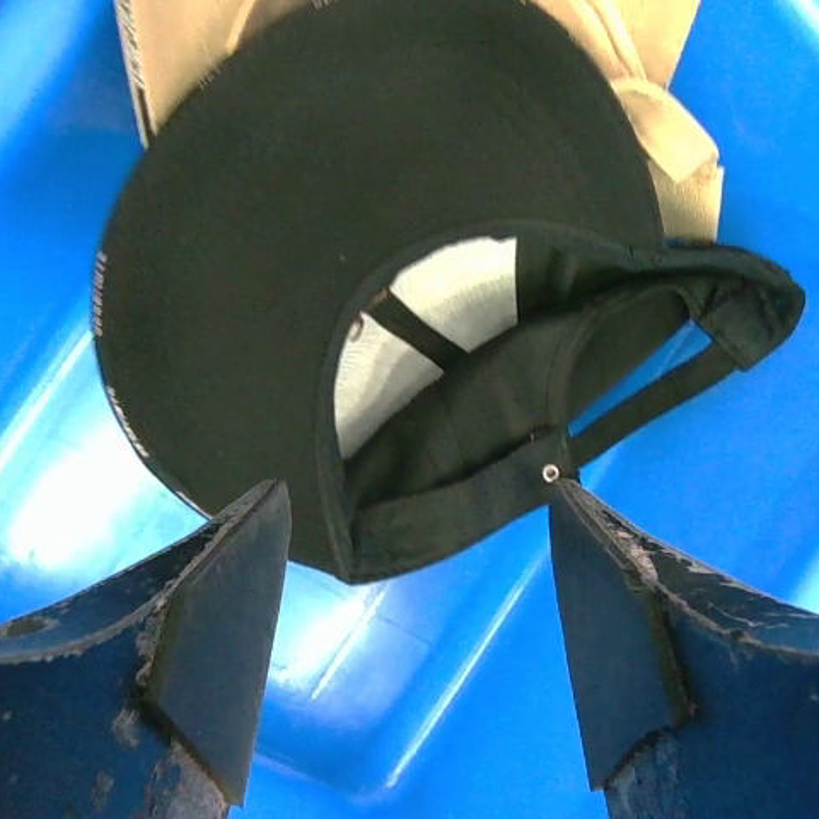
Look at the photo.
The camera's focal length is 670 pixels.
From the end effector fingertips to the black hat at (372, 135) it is 99 millimeters.
